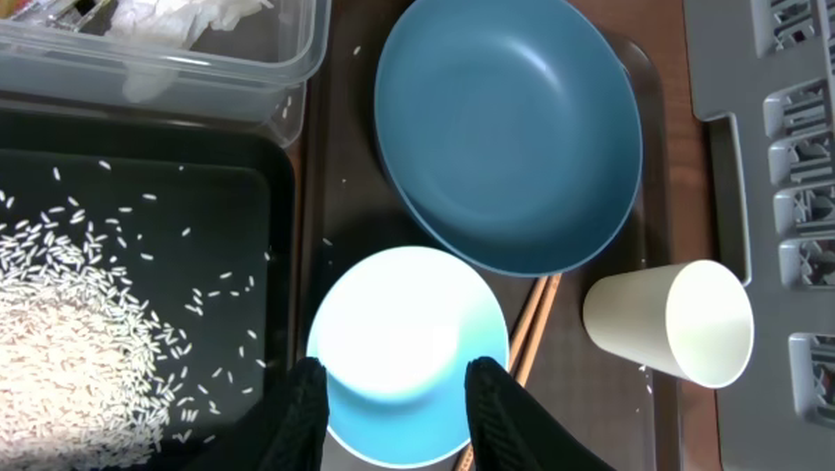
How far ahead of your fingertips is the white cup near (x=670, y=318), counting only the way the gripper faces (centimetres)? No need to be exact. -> About 14 centimetres.
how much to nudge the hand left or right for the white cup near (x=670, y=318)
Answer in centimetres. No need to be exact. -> Right by 16 centimetres.
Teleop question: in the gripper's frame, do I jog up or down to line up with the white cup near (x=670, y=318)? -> Down.
